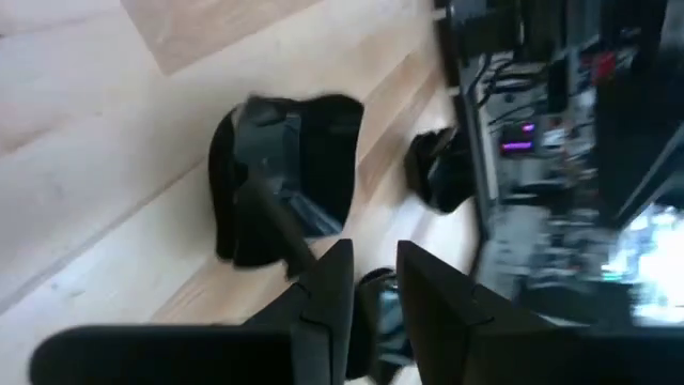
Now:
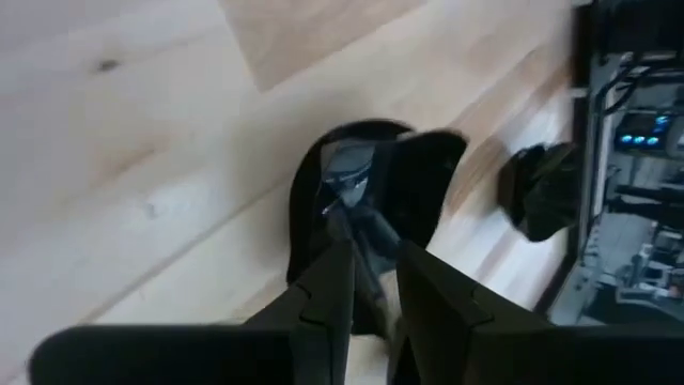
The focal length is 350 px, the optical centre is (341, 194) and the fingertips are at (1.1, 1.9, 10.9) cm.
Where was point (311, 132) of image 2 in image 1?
[218, 113]
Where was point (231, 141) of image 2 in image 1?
[137, 122]
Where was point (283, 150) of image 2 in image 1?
[192, 134]
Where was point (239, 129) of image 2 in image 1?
[145, 110]
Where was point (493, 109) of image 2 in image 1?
[385, 105]
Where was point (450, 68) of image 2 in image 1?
[341, 66]
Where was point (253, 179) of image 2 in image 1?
[165, 163]
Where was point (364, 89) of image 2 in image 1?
[265, 77]
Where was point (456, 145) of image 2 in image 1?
[353, 108]
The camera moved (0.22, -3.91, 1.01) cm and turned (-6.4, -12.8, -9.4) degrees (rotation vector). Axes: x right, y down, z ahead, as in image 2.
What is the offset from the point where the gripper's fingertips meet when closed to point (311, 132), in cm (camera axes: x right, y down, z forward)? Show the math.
In image 1: (218, 113)
Lens distortion: small
Without the rotation = (218, 113) rotated by (6.4, 12.8, 9.4) degrees = (315, 63)
Parallax in y = 63 - 132 = -69 px
Pixels from centre = 63 - 194 = -131 px
Depth = (focal length * move down - pixels from centre * move ahead) / parallax = (350 * (-3.91) - (-131) * 1.01) / (-69) = (-1368.5 - (-132.31)) / (-69) = -1236.19 / (-69) = 17.9 cm
Right of the camera = (x - centre x) * depth / focal length = (311 - 341) * 17.9 / 350 = -1.5 cm
Down from the camera = (y - centre y) * depth / focal length = (132 - 194) * 17.9 / 350 = -3.2 cm
Offset = (right, down, depth) - fingertips = (-1.5, -3.2, 17.9) - (1.1, 1.9, 10.9) = (-2.6, -5.1, 7.0) cm
Would closing now pinch that exact spot? no
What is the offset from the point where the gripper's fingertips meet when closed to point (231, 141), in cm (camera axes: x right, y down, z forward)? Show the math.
In image 1: (137, 122)
Lens distortion: small
Without the rotation = (137, 122) rotated by (6.4, 12.8, 9.4) degrees = (242, 64)
Parallax in y = 64 - 141 = -77 px
Pixels from centre = 64 - 194 = -130 px
Depth = (focal length * move down - pixels from centre * move ahead) / parallax = (350 * (-3.91) - (-130) * 1.01) / (-77) = (-1368.5 - (-131.3)) / (-77) = -1237.2 / (-77) = 16.1 cm
Right of the camera = (x - centre x) * depth / focal length = (231 - 341) * 16.1 / 350 = -5.1 cm
Down from the camera = (y - centre y) * depth / focal length = (141 - 194) * 16.1 / 350 = -2.4 cm
Offset = (right, down, depth) - fingertips = (-5.1, -2.4, 16.1) - (1.1, 1.9, 10.9) = (-6.2, -4.3, 5.2) cm
Would closing now pinch that exact spot? no
